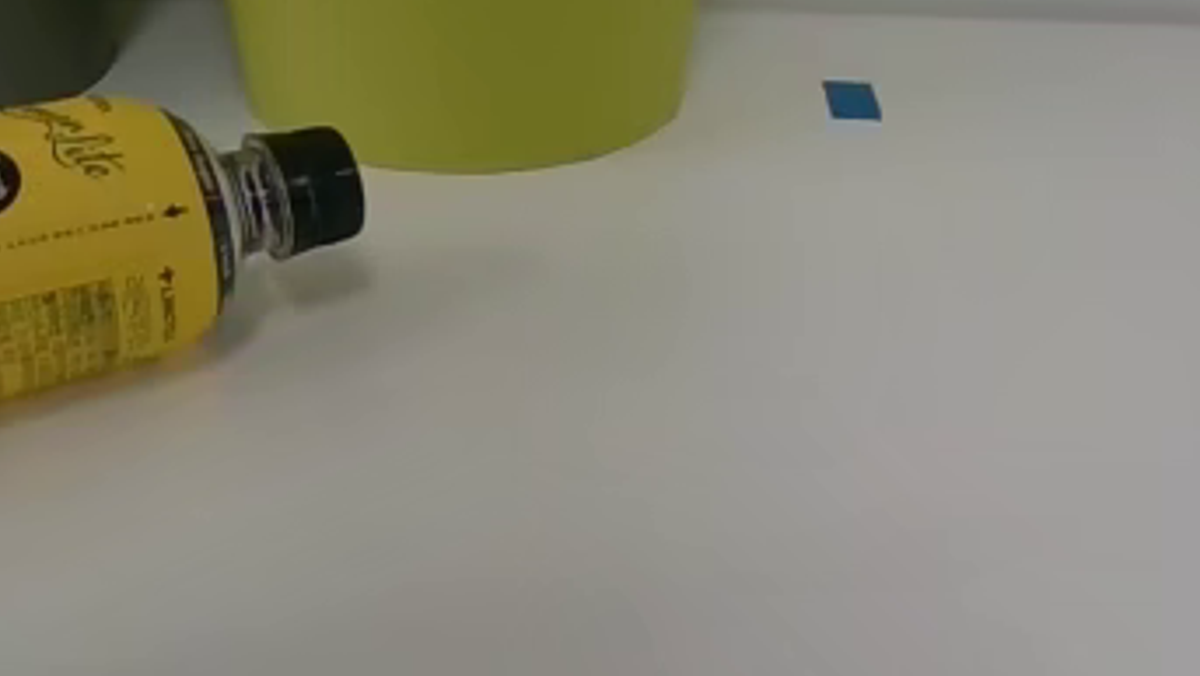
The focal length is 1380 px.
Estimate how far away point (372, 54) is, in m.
0.420
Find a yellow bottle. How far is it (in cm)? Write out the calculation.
Pixel: (8, 253)
Opposite edges: (55, 104), (100, 374)
Size in the image = √((100 − 55)² + (374 − 104)²) = 274 px
True size ≈ 6.2 cm
Distance from the camera = focal length × true size ÷ size in the image = 1380 × 6.2 ÷ 274 = 31.2 cm
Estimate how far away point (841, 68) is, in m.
0.540
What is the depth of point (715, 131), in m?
0.480
